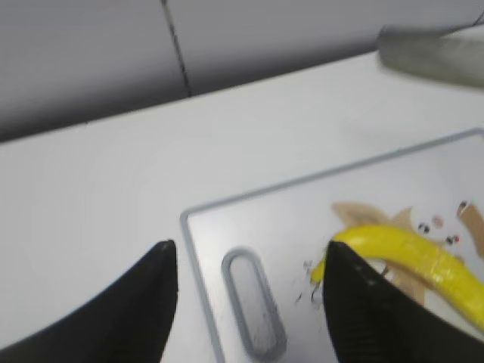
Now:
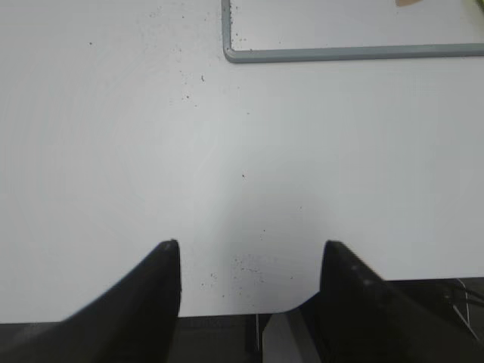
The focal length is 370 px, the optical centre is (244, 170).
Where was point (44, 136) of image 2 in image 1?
out of view
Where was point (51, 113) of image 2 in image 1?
out of view
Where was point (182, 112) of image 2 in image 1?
out of view
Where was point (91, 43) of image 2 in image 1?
out of view
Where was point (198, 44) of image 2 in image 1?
out of view
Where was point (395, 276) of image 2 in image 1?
out of view
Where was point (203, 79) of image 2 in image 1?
out of view
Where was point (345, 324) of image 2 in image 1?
on the gripper
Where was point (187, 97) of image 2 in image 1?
out of view
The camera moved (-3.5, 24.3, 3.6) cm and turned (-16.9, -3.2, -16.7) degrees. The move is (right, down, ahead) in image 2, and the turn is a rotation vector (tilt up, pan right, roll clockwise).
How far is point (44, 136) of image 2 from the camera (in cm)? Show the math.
Same point in image 1: out of view, so can't triangulate
Depth by eye ≈ 34.4 cm
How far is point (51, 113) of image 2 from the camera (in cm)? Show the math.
Same point in image 1: out of view, so can't triangulate
Depth by eye ≈ 34.5 cm
